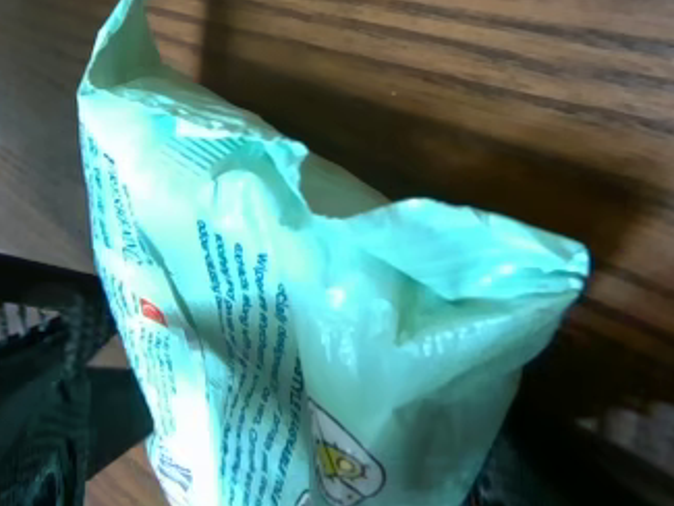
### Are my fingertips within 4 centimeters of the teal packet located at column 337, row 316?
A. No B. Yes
B

